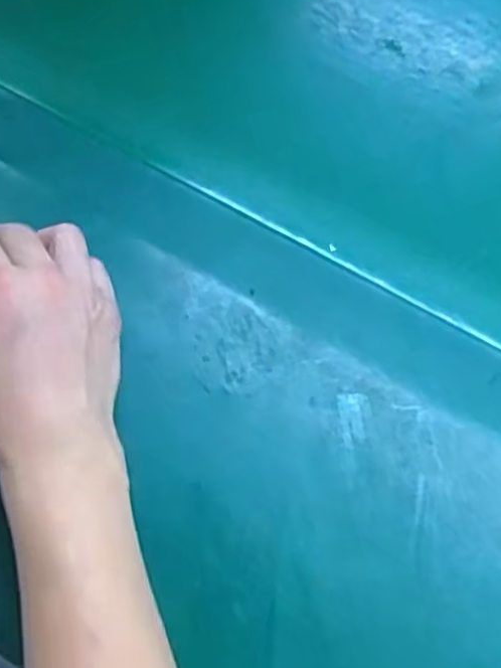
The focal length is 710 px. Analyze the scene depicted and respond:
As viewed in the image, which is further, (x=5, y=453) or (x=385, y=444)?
(x=385, y=444)

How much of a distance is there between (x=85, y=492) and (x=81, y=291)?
9.9 cm

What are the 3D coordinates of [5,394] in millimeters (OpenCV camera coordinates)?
(-118, 29, 336)

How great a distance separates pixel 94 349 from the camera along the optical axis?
1.183ft

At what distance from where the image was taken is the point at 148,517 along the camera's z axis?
1.399ft

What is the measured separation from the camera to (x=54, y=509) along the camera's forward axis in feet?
1.094

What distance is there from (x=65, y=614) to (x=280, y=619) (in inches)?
5.73

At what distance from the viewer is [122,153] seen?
618mm

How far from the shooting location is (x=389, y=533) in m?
0.442

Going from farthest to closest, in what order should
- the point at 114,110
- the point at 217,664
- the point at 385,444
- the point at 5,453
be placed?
the point at 114,110 → the point at 385,444 → the point at 217,664 → the point at 5,453

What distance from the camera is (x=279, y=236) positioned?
48.4cm

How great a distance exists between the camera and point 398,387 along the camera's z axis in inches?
18.09

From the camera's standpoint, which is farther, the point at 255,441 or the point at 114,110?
the point at 114,110

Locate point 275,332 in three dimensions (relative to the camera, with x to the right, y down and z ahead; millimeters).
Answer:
(14, -2, 459)

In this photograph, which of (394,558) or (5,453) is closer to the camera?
(5,453)

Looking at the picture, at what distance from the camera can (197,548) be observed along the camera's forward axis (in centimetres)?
42.6

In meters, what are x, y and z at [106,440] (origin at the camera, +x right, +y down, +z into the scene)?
(-0.074, 0.053, 0.361)

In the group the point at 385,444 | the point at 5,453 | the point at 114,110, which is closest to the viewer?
the point at 5,453

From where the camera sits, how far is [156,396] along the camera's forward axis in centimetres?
44.6

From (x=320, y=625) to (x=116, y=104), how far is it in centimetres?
41.8

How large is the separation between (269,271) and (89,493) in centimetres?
19.4

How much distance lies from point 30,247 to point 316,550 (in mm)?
238

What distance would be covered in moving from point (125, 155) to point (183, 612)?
1.248 ft
